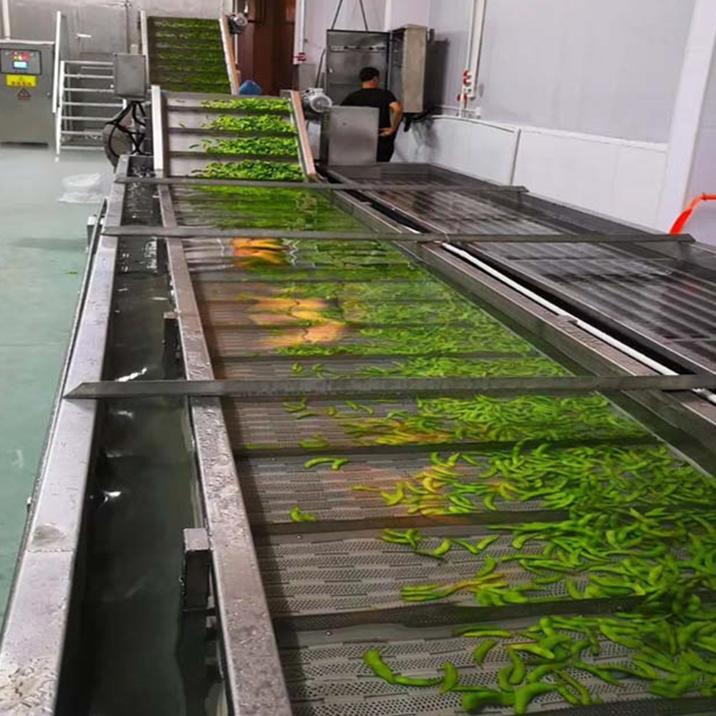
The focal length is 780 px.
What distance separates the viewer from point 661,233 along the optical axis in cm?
502

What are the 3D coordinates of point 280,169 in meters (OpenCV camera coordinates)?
(-0.69, -1.70, 6.90)

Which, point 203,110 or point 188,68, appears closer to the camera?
point 203,110

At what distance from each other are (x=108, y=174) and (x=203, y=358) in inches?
311

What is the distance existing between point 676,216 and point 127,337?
350 centimetres

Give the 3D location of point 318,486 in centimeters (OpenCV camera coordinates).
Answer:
(-11, 34, 209)

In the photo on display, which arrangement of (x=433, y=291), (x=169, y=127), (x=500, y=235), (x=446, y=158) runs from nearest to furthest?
(x=433, y=291) → (x=500, y=235) → (x=169, y=127) → (x=446, y=158)

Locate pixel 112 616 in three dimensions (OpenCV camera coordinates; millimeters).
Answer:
(-586, 614, 1868)

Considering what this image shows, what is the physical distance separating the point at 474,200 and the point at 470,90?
2.51 metres

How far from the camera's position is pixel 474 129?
26.7 ft

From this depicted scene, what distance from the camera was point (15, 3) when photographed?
45.9ft

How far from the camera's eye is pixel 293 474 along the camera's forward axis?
2133mm

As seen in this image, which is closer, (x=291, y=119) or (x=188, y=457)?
(x=188, y=457)

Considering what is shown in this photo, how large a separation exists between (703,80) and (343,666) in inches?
174

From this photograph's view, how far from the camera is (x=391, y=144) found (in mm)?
9175

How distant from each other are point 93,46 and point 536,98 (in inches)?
422

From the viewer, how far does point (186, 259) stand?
408cm

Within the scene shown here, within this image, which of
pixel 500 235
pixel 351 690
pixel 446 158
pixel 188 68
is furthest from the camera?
pixel 188 68

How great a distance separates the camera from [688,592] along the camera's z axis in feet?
5.67

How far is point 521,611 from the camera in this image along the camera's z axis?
1.67m

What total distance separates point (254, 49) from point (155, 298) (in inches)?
741

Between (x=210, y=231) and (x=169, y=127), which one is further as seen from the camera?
(x=169, y=127)

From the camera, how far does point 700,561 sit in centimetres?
185
